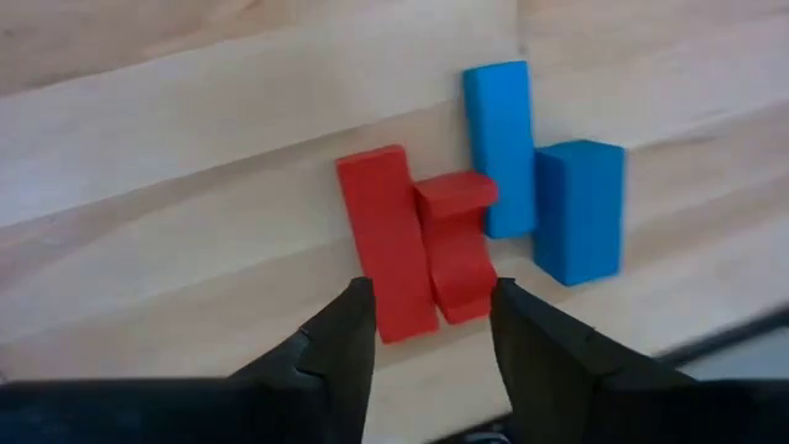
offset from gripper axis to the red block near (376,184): left: 19 millimeters; up: 15 millimeters
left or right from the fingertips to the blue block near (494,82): right
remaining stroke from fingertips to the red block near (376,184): 66 millimeters
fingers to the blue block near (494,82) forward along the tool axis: 76 millimeters
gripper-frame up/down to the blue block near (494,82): up: 55 millimeters
